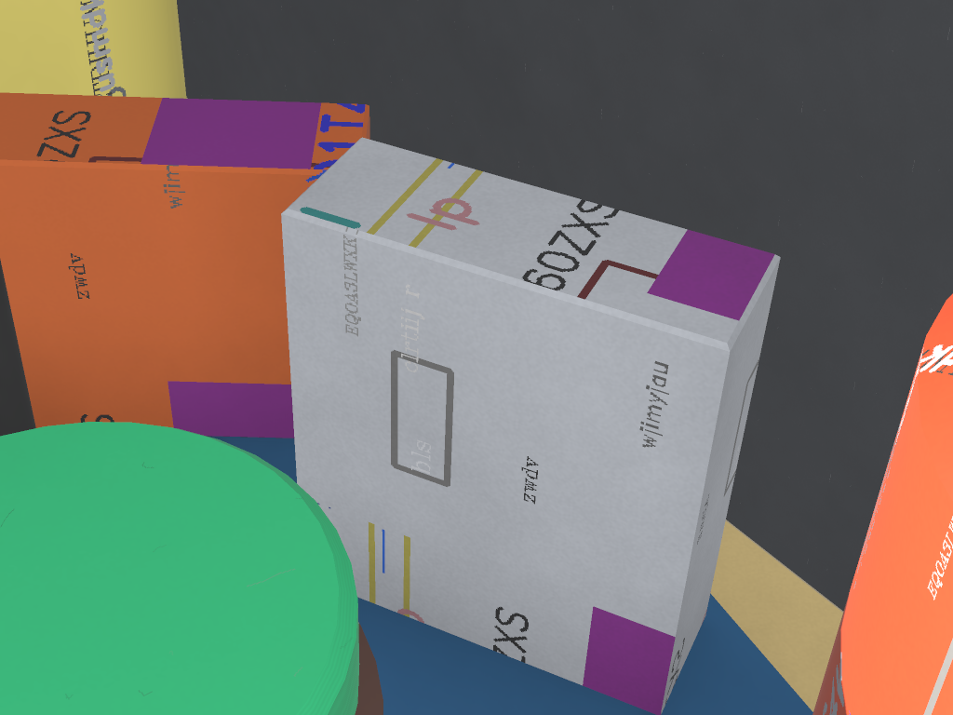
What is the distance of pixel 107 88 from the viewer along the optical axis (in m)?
0.34

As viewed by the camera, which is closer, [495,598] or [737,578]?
[495,598]

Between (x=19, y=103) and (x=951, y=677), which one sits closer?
(x=951, y=677)

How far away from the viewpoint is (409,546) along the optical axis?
27.0cm

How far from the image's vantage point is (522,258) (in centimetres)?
22.7

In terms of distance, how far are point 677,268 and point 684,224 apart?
52.4 centimetres

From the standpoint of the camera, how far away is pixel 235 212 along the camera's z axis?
11.14 inches

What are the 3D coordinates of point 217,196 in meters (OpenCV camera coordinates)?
(-0.050, -0.031, 0.281)

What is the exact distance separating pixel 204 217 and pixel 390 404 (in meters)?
0.06

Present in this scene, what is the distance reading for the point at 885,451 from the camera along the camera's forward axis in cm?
69.2

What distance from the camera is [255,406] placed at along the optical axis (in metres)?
0.32

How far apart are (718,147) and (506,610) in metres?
0.47

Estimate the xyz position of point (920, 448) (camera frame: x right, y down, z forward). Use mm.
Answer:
(46, 9, 150)

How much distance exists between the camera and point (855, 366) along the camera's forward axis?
685mm

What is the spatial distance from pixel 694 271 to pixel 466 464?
0.176 ft

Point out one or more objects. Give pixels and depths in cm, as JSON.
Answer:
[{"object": "box", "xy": [158, 253], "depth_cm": 28.9}]

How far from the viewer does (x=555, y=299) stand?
220mm
